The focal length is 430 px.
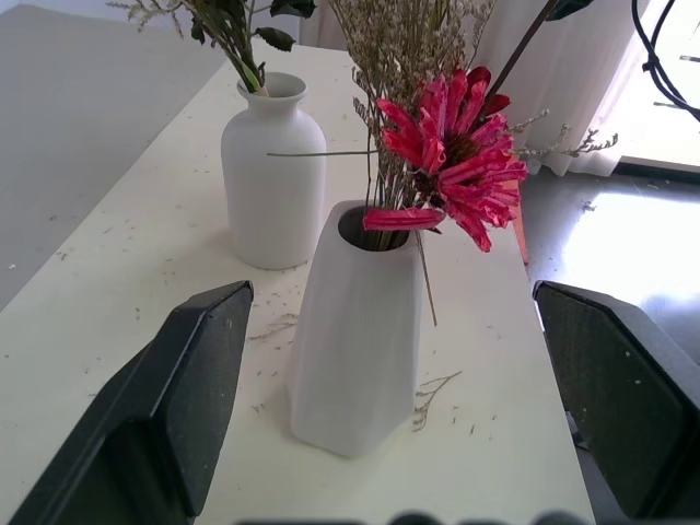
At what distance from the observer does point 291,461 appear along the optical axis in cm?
24.1

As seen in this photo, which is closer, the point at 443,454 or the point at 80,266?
the point at 443,454

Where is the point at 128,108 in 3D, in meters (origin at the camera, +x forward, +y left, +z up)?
(0.521, 0.274, 0.194)

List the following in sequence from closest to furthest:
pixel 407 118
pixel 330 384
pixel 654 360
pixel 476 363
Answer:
1. pixel 654 360
2. pixel 407 118
3. pixel 330 384
4. pixel 476 363

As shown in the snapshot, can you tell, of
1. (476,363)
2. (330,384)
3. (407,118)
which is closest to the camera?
(407,118)

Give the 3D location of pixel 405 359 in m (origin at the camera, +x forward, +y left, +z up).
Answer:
(0.210, -0.026, -0.046)

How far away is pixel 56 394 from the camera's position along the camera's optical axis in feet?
0.842

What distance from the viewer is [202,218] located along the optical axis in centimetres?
38.8

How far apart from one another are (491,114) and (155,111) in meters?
0.490

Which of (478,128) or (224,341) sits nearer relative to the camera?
(224,341)

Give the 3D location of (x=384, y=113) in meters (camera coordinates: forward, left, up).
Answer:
(0.134, -0.010, 0.048)

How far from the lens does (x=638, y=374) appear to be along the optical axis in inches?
2.68

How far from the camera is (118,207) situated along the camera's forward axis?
0.387 meters

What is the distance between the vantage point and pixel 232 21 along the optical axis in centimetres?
23.5

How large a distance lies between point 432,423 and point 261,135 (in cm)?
21.4

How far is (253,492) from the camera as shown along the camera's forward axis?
0.747 ft

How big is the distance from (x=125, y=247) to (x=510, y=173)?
0.321 m

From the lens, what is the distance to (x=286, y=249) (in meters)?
0.337

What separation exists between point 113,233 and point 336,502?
282 mm

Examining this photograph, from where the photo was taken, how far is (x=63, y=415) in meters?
0.248

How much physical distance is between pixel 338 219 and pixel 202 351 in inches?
4.40
